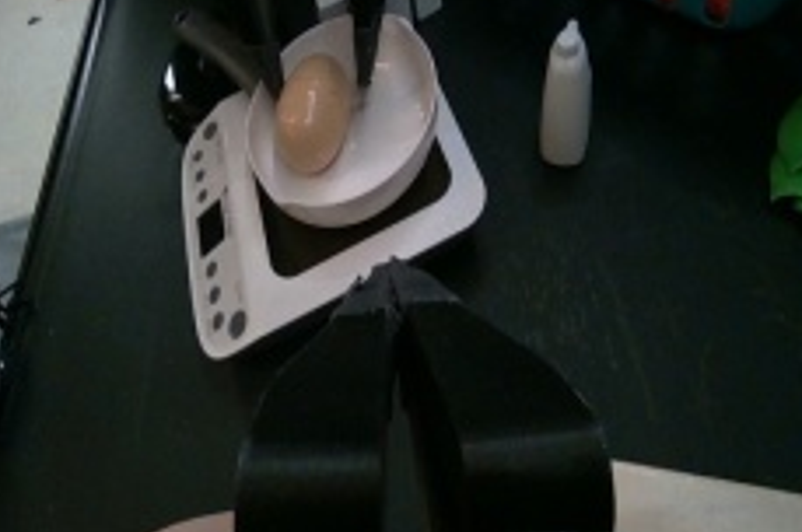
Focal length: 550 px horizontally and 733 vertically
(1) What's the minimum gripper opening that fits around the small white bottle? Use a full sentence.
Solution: The span of the small white bottle from edge to edge is 1.0 inches.
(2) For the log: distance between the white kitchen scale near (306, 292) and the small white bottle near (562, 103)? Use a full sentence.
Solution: From the white kitchen scale to the small white bottle it is 6.3 inches.
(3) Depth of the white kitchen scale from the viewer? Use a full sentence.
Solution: The white kitchen scale sits 11.6 inches from the camera.
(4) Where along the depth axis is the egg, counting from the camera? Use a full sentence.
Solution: Measured from the camera, the egg is 11.9 inches away.
